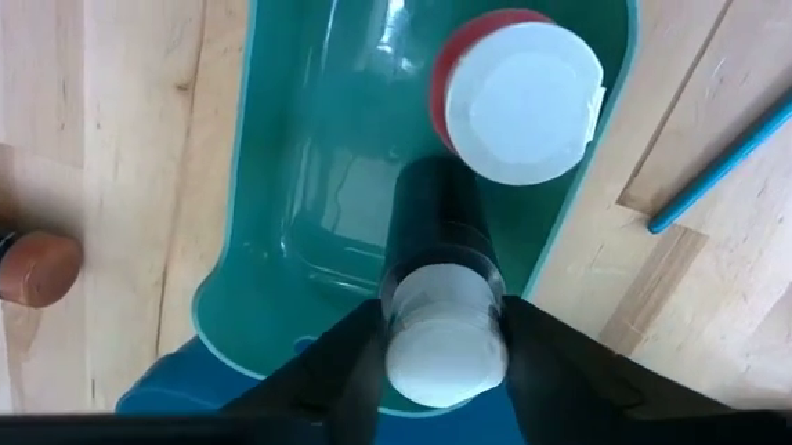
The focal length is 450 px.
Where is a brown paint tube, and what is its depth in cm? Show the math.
Position in the image: (25, 263)
Endpoints: (7, 300), (27, 231)
Size in pixels = √((27 − 7)² + (300 − 231)²) = 72 px
Real size ≈ 3.0 cm
Depth = focal length × real size ÷ size in pixels = 450 × 3.0 ÷ 72 = 18.8 cm
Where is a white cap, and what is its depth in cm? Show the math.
Position in the image: (525, 91)
Endpoints: (447, 103), (600, 103)
Size in pixels = 600 − 447 = 153 px
Real size ≈ 2.6 cm
Depth = focal length × real size ÷ size in pixels = 450 × 2.6 ÷ 153 = 7.6 cm
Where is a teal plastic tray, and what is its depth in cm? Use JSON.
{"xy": [335, 126], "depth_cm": 17.8}
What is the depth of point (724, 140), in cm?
17.0
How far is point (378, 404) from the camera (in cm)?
10.1
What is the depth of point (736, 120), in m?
0.167
